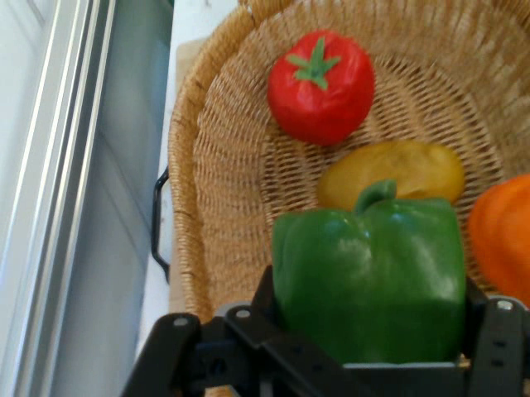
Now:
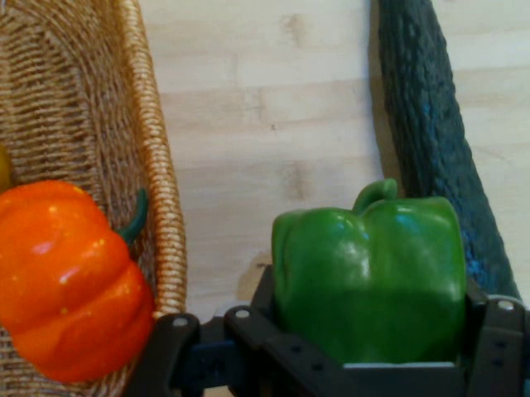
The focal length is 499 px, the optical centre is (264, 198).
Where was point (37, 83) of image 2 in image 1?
[439, 112]
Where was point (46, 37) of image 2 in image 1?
[438, 75]
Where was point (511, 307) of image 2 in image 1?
on the gripper
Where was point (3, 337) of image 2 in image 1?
hidden
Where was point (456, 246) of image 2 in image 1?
moved
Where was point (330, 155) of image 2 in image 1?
out of view
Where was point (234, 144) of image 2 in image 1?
out of view
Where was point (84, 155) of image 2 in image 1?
[491, 161]
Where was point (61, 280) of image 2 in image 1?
out of view
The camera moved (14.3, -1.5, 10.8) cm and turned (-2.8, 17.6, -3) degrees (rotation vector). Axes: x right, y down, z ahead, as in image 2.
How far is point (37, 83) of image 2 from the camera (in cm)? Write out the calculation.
Same point in image 1: (439, 112)
Lens distortion: small
Without the rotation = (439, 112) rotated by (2.8, -17.6, 3) degrees = (284, 97)
Disparity in x = 284 − 37 = 247 px
Pixels from centre = 284 − 264 = 20 px
Depth = (focal length × move right − pixels from centre × move ahead) ÷ disparity = (499 × 14.3 − 20 × 10.8) ÷ 247 = (7135.7 − 216) ÷ 247 = 6919.7 ÷ 247 = 28.0 cm
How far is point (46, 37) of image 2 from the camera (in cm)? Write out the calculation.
Same point in image 1: (438, 75)
Lens distortion: small
Without the rotation = (438, 75) rotated by (2.8, -17.6, 3) degrees = (286, 62)
Disparity in x = 286 − 46 = 240 px
Pixels from centre = 286 − 264 = 22 px
Depth = (focal length × move right − pixels from centre × move ahead) ÷ disparity = (499 × 14.3 − 22 × 10.8) ÷ 240 = (7135.7 − 237.6) ÷ 240 = 6898.1 ÷ 240 = 28.7 cm
